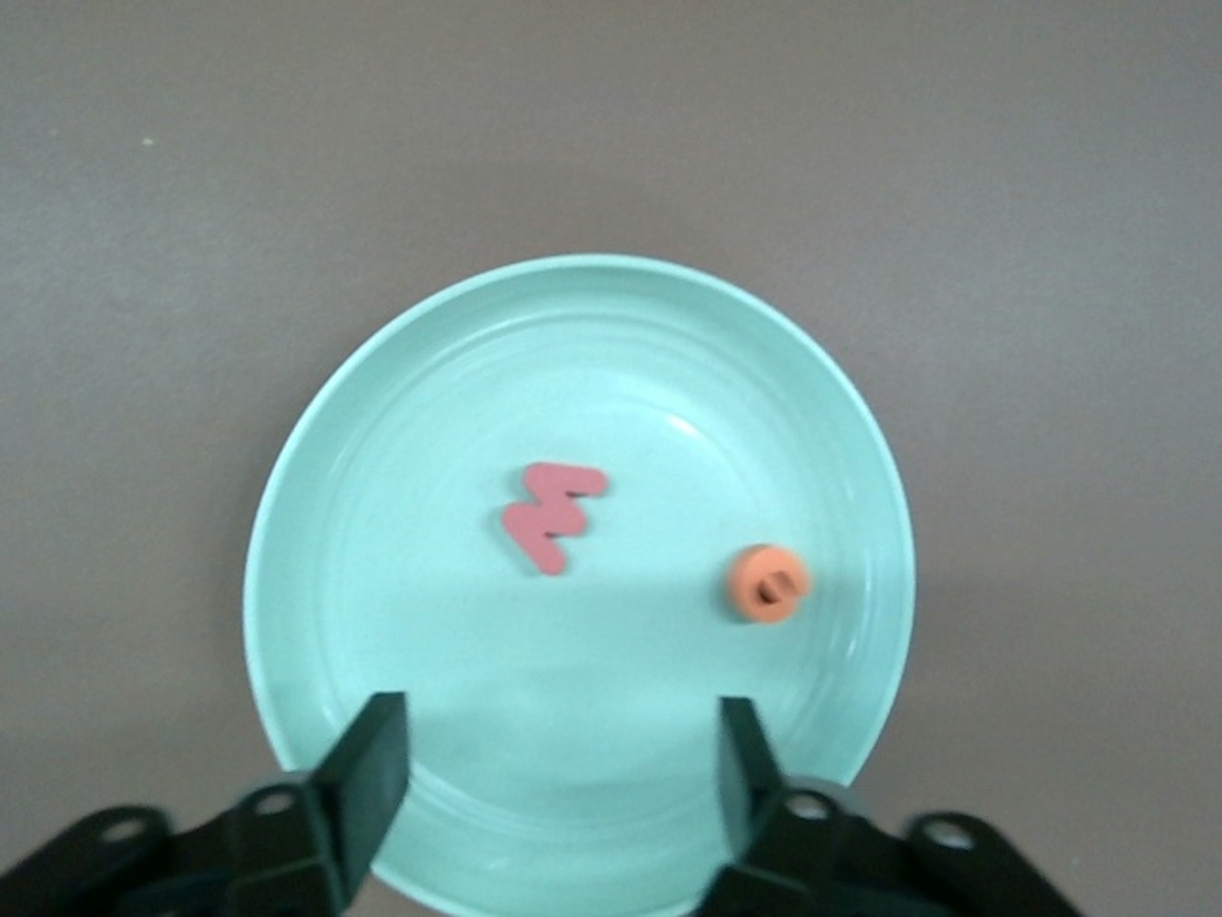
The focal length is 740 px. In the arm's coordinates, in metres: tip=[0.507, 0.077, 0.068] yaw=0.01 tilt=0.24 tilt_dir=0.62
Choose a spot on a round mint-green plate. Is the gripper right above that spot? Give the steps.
Round mint-green plate: pixel (562, 801)
Spot straight below the gripper: (536, 656)
Error right in the image ≈ 0.009 m
Error up in the image ≈ -0.046 m
Image right, in the arm's axes = (cos(yaw), sin(yaw)) = (cos(0.01), sin(0.01)) = (1.000, 0.010)
Image up, in the arm's axes = (-sin(yaw), cos(yaw)) = (-0.010, 1.000)
Move = error right * image right + error up * image up = 0.009 * (1.000, 0.010) + (-0.046) * (-0.010, 1.000) = (0.009, -0.046) m
New position = tip + move = (0.507, 0.077) + (0.009, -0.046) = (0.516, 0.031) m
Length of the move = sqrt(0.009^2 + (-0.046)^2) = 0.047 m
Lined up (within 0.02 m)? 0.047 >= 0.02, so no
